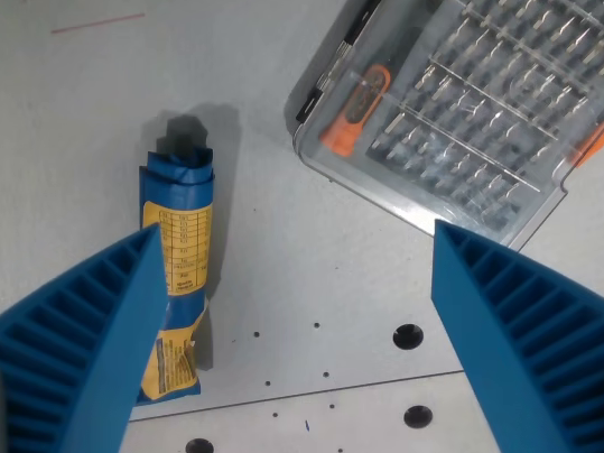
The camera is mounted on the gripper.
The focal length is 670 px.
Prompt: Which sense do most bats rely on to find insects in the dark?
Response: Most insect-eating bats rely on hearing, using the echoes of their own calls.

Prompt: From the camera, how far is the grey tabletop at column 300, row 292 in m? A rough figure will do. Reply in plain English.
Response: 0.39 m.

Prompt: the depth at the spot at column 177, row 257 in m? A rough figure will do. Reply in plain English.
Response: Around 0.34 m.

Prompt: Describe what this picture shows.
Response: Two blue ribbed gripper fingers reach over a grey surface with a clear case of metal bits and an orange-handled tool at the upper right, and a blue rolled item with yellow printed labels on the left.

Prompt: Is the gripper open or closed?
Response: The gripper is open, with a wide gap between its two fingers.

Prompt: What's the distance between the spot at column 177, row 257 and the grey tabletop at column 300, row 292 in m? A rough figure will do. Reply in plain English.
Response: approx 0.08 m

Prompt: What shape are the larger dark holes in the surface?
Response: Round

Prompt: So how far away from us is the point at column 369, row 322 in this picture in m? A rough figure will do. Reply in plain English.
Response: It's 0.40 m away.

